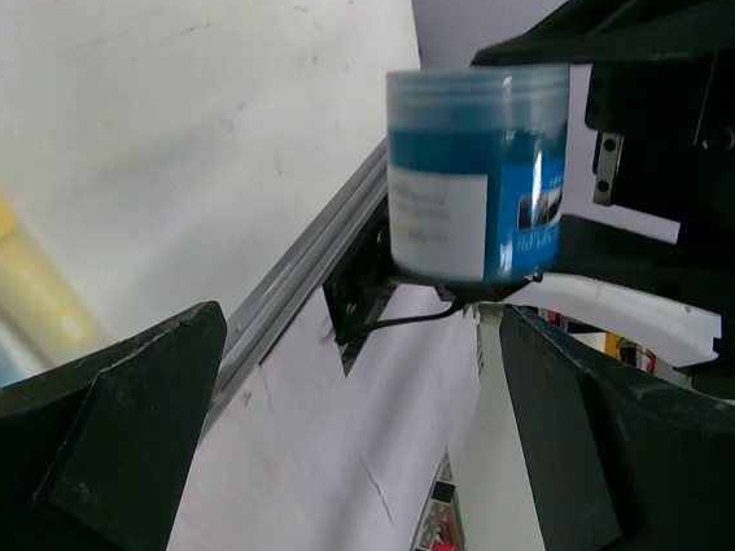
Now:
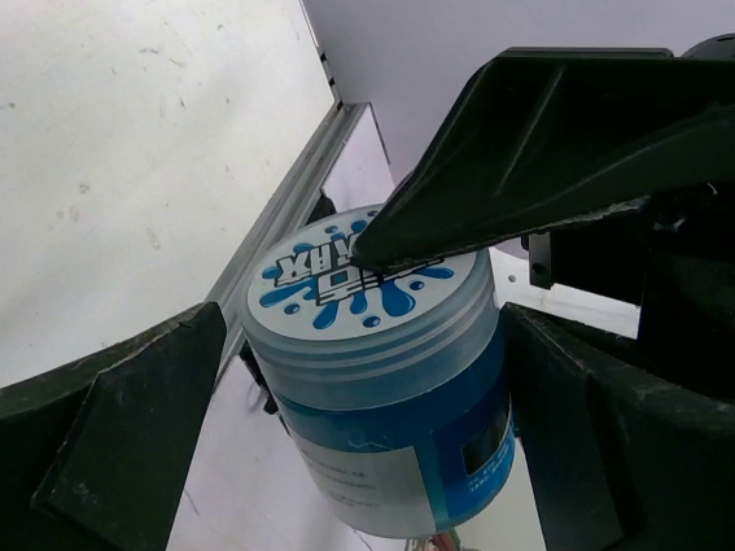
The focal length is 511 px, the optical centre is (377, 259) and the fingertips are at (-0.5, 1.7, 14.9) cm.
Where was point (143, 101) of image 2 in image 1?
[289, 49]
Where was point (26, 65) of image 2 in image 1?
out of view
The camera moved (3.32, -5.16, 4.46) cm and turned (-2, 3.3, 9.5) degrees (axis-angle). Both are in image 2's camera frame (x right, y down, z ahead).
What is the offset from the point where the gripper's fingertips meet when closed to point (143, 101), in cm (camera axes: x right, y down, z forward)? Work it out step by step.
In image 1: (289, 49)
Lens distortion: small
Corrected for the turn = (289, 49) rotated by (2, -3.3, -9.5) degrees = (221, 45)
Disparity in x = 221 − 143 = 78 px
Pixels from centre = 221 − 377 = -156 px
Depth = (focal length × move right − pixels from centre × move ahead) / disparity = (511 × 3.32 − (-156) × 4.46) / 78 = (1696.52 − (-695.76)) / 78 = 2392.28 / 78 = 30.7 cm
Right of the camera ≈ -14.3 cm
Down from the camera ≈ -9.6 cm
Offset = (right, down, depth) − fingertips = (-14.3, -9.6, 30.7) − (-0.5, 1.7, 14.9) = (-13.8, -11.3, 15.8) cm
Between the fingers? no
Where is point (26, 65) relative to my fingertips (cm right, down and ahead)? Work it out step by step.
In image 1: out of view, so can't triangulate
Depth by eye ≈ 23.4 cm
Right of the camera ≈ -16.3 cm
Down from the camera ≈ -9.0 cm
Offset = (right, down, depth) − fingertips = (-16.3, -9.0, 23.4) − (-0.5, 1.7, 14.9) = (-15.8, -10.7, 8.5) cm
Between the fingers? no
